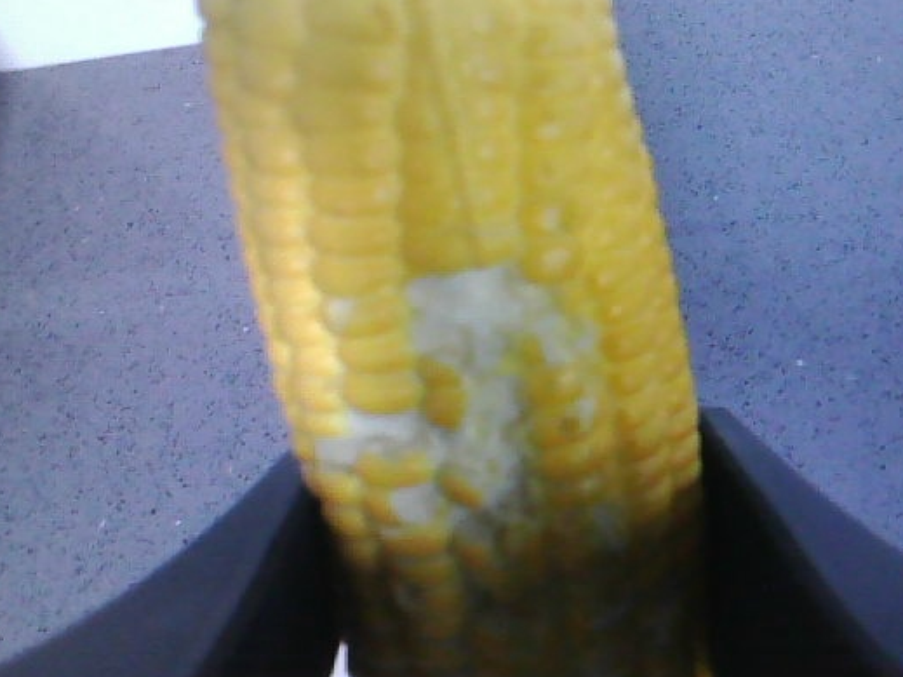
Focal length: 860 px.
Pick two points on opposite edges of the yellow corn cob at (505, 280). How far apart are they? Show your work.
Physical size ≈ 4.5 cm
Edges: (266, 328), (667, 249)
Apparent size = √((667 - 266)² + (328 - 249)²) = 409 px
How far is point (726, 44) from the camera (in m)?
0.506
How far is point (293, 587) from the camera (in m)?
0.088
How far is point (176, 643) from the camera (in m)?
0.069
